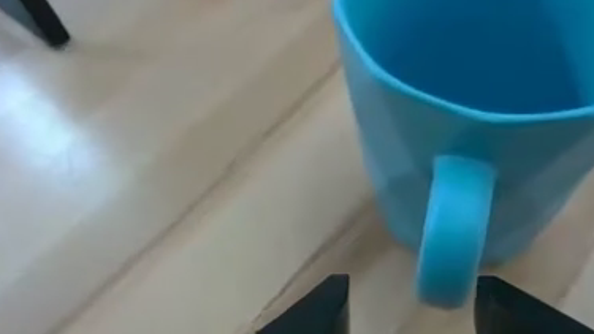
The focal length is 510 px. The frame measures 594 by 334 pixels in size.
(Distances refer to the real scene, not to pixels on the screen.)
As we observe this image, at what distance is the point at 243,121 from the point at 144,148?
48 mm

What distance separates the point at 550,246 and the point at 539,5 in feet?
0.33

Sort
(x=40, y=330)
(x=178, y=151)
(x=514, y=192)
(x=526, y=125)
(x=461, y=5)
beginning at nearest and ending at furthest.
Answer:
1. (x=526, y=125)
2. (x=514, y=192)
3. (x=461, y=5)
4. (x=40, y=330)
5. (x=178, y=151)

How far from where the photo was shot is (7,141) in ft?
0.88

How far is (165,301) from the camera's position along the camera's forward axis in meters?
0.22

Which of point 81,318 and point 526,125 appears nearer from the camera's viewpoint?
point 526,125

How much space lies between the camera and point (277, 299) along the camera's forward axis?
8.36 inches

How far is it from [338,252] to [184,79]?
123 millimetres

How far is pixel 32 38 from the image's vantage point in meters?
0.30

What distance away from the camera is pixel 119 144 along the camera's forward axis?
260mm

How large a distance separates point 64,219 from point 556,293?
0.22 metres

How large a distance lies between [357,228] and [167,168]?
9.4 centimetres

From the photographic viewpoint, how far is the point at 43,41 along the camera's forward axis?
299mm

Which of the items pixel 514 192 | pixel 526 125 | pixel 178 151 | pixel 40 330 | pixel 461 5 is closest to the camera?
pixel 526 125

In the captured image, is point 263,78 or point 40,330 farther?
point 263,78

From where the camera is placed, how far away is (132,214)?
0.24 meters

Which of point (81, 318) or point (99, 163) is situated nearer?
point (81, 318)

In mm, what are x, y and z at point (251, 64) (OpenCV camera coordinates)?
(-23, -53, 277)

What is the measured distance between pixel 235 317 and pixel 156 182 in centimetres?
7.6

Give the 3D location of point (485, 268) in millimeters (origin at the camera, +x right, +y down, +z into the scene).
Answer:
(80, 43, 208)

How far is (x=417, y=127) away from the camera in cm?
13.5

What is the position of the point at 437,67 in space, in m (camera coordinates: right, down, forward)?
(0.056, -0.039, 0.200)

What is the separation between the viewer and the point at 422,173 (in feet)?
0.49
